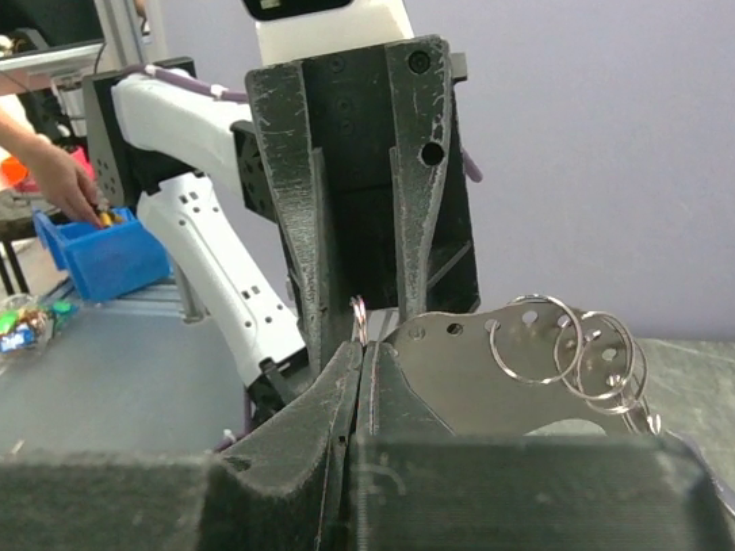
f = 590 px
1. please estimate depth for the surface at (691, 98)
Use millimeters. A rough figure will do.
about 618 mm
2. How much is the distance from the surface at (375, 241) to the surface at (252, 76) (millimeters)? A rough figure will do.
about 75 mm
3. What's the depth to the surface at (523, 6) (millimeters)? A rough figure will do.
about 605 mm
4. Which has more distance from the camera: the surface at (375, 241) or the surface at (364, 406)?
the surface at (375, 241)
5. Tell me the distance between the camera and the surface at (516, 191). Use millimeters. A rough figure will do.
about 709 mm
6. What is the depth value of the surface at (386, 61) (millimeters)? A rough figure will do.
about 204 mm
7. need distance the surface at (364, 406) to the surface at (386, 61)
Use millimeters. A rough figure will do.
about 143 mm
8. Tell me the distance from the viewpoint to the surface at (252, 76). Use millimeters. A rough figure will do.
about 209 mm
